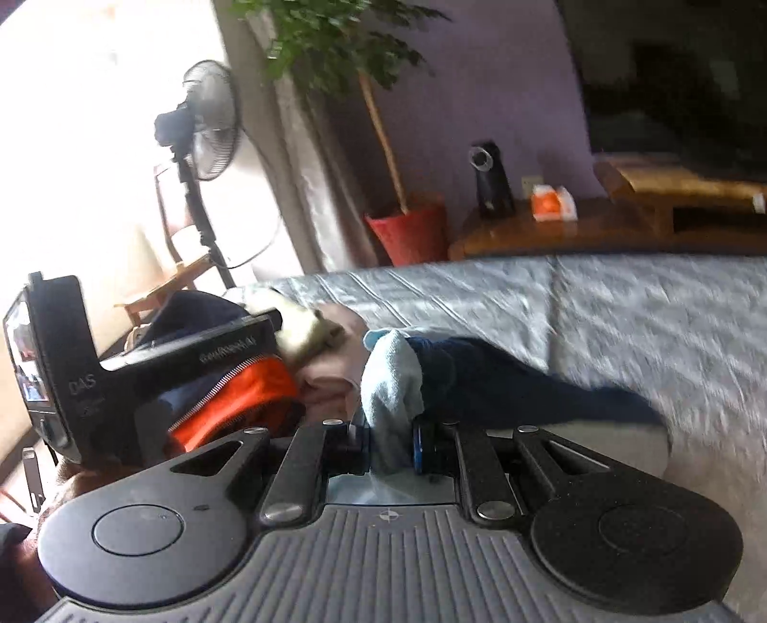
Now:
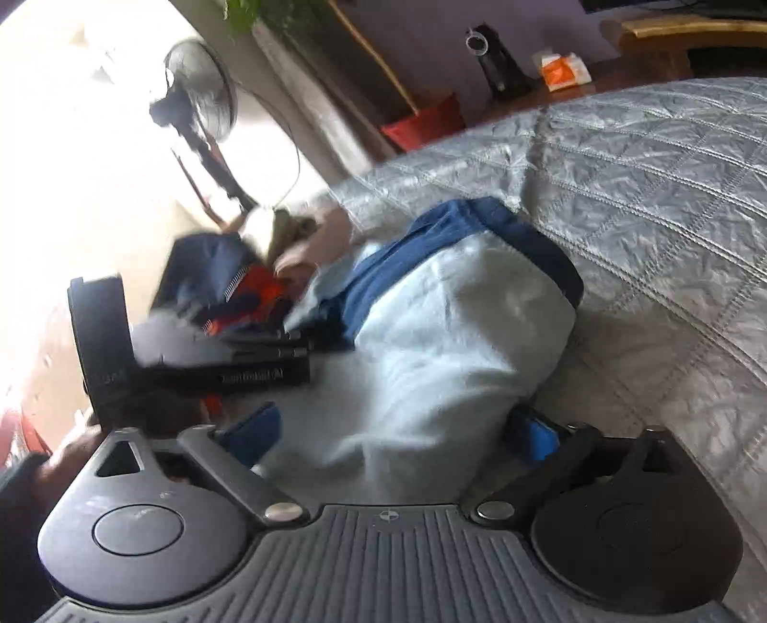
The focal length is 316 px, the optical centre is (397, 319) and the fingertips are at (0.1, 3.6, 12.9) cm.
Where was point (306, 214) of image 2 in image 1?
[332, 319]
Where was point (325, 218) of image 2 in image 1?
[353, 329]
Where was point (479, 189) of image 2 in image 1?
[500, 337]
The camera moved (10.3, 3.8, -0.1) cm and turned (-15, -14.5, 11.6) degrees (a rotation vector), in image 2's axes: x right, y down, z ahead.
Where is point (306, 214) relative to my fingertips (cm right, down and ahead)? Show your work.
In image 1: (332, 319)
Lens distortion: small
Corrected for the turn = (332, 319) rotated by (15, 14.5, -11.6) degrees = (405, 241)
Shift in x = 405 − 306 = 99 px
Pixels from centre = 405 − 397 = 8 px
Depth = (focal length × move right − pixels from centre × move ahead) ÷ shift = (316 × 10.3 − 8 × (-0.1)) ÷ 99 = (3254.8 − (-0.8)) ÷ 99 = 3255.6 ÷ 99 = 32.9 cm
Right of the camera ≈ -10.1 cm
Down from the camera ≈ -11.6 cm
Offset = (right, down, depth) − fingertips = (-10.1, -11.6, 32.9) − (0.1, 3.6, 12.9) = (-10.2, -15.2, 20.0) cm
Between the fingers? no
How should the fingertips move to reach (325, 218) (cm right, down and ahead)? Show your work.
In image 1: (353, 329)
Lens distortion: small
Corrected for the turn = (353, 329) rotated by (15, 14.5, -11.6) degrees = (428, 246)
Shift in x = 428 − 325 = 103 px
Pixels from centre = 428 − 397 = 31 px
Depth = (focal length × move right − pixels from centre × move ahead) ÷ shift = (316 × 10.3 − 31 × (-0.1)) ÷ 103 = (3254.8 − (-3.1)) ÷ 103 = 3257.9 ÷ 103 = 31.6 cm
Right of the camera ≈ -7.6 cm
Down from the camera ≈ -10.6 cm
Offset = (right, down, depth) − fingertips = (-7.6, -10.6, 31.6) − (0.1, 3.6, 12.9) = (-7.7, -14.2, 18.7) cm
Between the fingers? no
